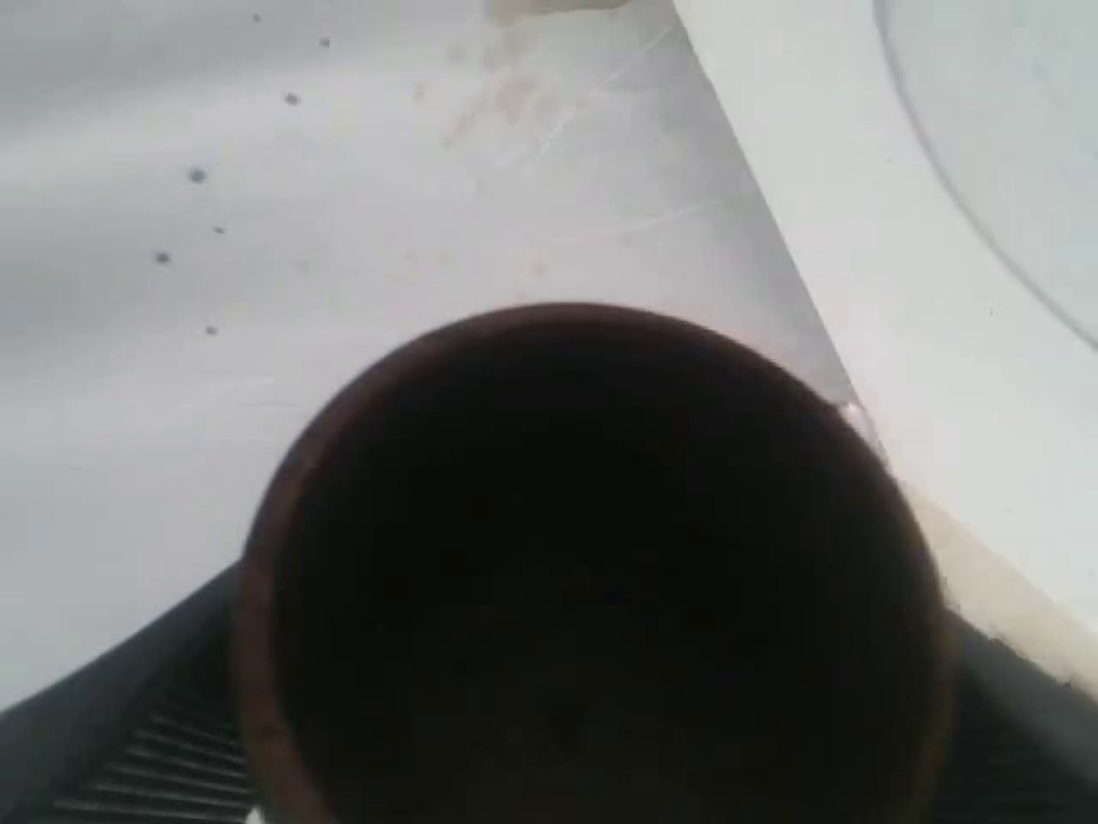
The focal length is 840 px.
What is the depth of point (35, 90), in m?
0.53
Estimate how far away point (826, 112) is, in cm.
51.8
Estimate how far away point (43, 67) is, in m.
0.53
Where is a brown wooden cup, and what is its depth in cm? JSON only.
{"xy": [592, 584], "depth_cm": 13.2}
